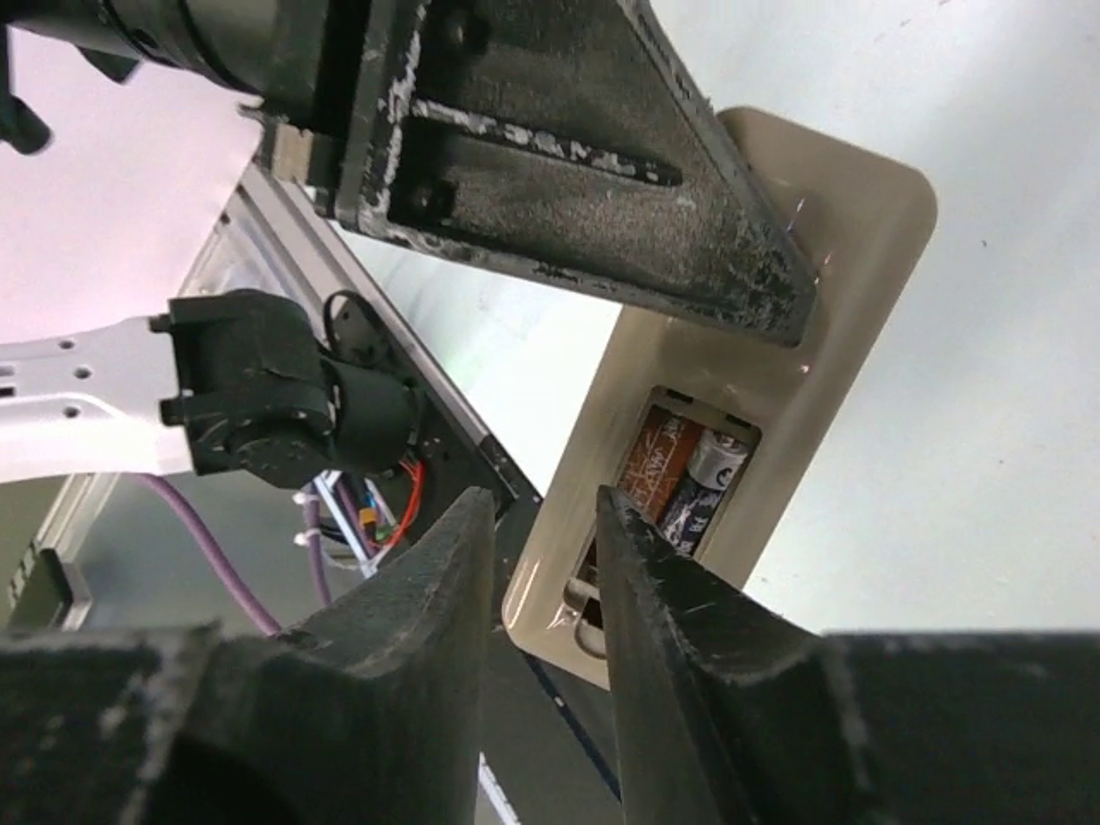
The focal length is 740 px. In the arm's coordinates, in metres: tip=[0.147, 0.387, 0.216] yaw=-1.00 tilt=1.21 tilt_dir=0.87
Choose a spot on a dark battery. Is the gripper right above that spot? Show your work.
Dark battery: at (721, 454)
Spot straight below the gripper: (844, 541)
Offset right in the picture ≈ 0.031 m, after correcting for the viewing angle (in raw pixels, the point is left of the landing spot)
Offset up in the picture ≈ 0.009 m
Picture right, in the arm's axes = (cos(yaw), sin(yaw)) = (cos(-1.00), sin(-1.00)) = (0.540, -0.841)
Picture up, in the arm's axes = (-sin(yaw), cos(yaw)) = (0.841, 0.540)
Move = offset right × picture right + offset up × picture up = 0.031 × (0.540, -0.841) + 0.009 × (0.841, 0.540) = (0.024, -0.021) m
Goal = tip + move = (0.147, 0.387) + (0.024, -0.021) = (0.171, 0.366) m
Length of the move = √(0.024² + (-0.021)²) = 0.032 m
Lined up (within 0.02 m)? 0.032 ≥ 0.02, so no
